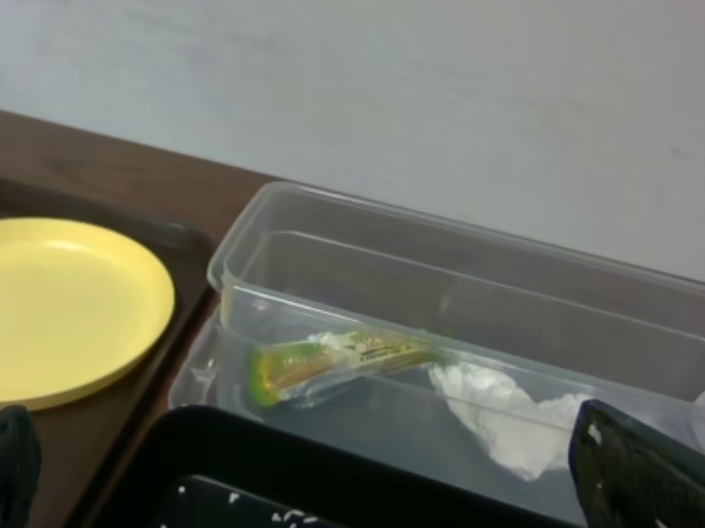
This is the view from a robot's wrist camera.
> quick q: point [679, 64] under 0.4 metres from the cam? Yes or no?
no
> What's the straight distance from point [337, 280] over to point [619, 260]?
0.390 metres
> Camera-to-point [619, 260] range?
0.629 metres
> Depth to point [665, 20], please.
0.510 metres
> what's the gap in depth from point [229, 305] to point [200, 19]
0.274 metres
> Point [337, 280] or point [545, 145]: which one is farther away from the camera?
point [545, 145]
> Give the 3D distance separating point [679, 64] and point [665, 20].
0.043 metres
